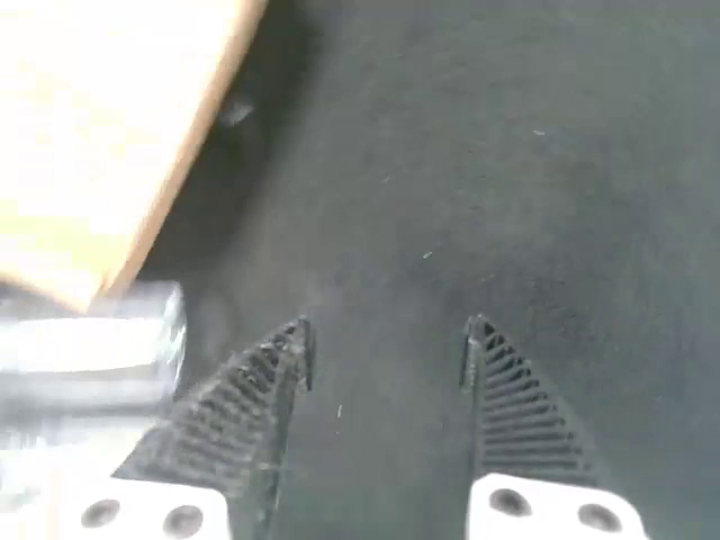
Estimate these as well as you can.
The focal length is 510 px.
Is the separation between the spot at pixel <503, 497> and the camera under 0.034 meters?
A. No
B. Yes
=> A
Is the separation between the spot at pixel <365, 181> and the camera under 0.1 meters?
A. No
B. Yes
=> A
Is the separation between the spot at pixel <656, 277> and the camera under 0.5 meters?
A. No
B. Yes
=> B
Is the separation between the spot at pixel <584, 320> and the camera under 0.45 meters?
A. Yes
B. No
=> A
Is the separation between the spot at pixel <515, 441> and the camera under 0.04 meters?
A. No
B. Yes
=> A
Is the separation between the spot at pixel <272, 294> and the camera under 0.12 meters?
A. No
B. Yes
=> A
